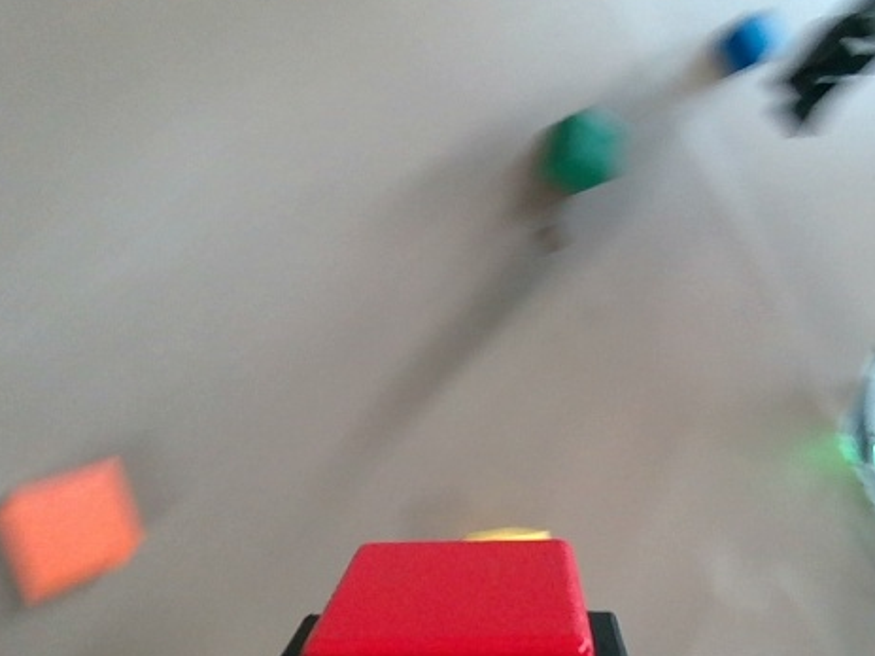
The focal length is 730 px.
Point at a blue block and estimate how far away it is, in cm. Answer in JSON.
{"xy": [751, 42], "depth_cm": 91.5}
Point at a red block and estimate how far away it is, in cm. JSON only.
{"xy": [448, 653], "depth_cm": 12.5}
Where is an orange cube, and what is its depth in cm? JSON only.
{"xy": [67, 530], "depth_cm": 38.5}
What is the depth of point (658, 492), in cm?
75.2
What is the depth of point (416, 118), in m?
0.619
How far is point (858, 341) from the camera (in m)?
1.076
